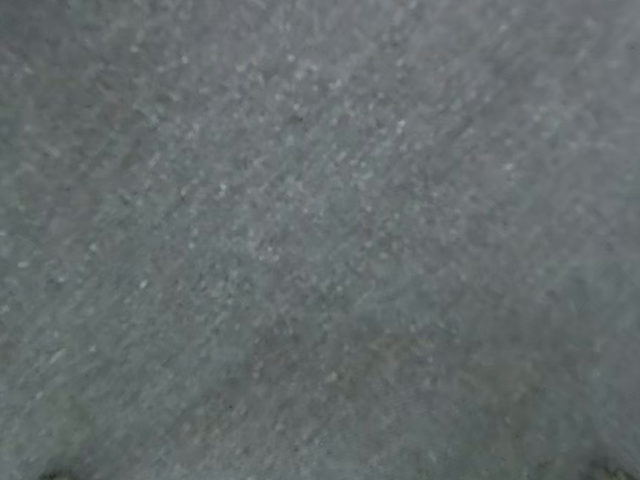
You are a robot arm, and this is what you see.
The spot at pixel 632,441 is farther from the camera than the spot at pixel 68,28 by 0.8 inches.
The spot at pixel 637,253 has a depth from the camera of 3.5 inches.
The distance from the camera to the spot at pixel 167,149 is 3.3 inches.
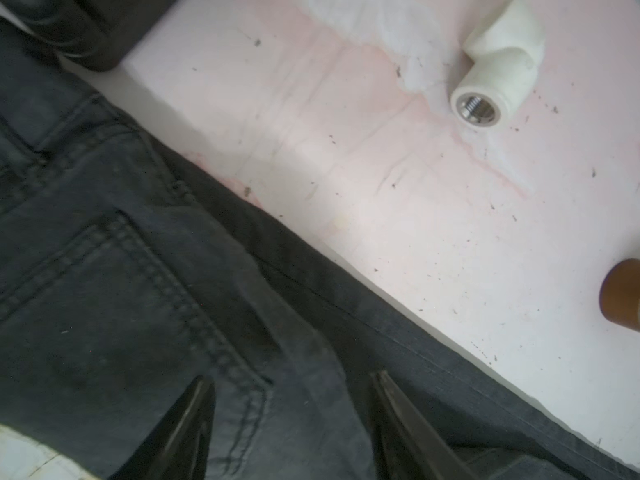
The spot at pixel 477,214 has a depth from the camera of 8.8 inches.
The distance from the camera to the spot at pixel 298,237 is 7.4 inches.
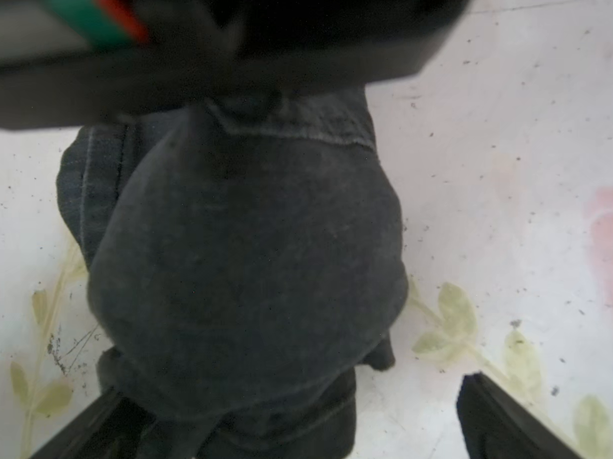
The spot at pixel 509,268 has a depth from the camera of 6.1 inches.
The distance from the camera to the spot at pixel 32,245 is 8.7 inches.
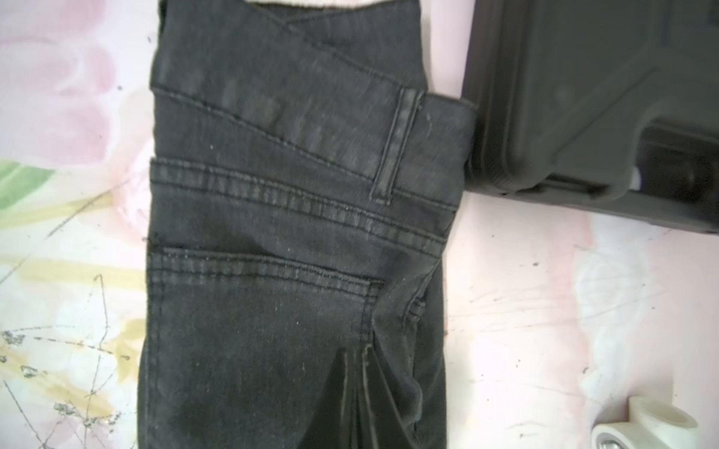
The spot at pixel 622,131 has a depth from the camera of 4.7 inches.
The distance from the camera to the spot at pixel 163,334 is 5.2 inches.
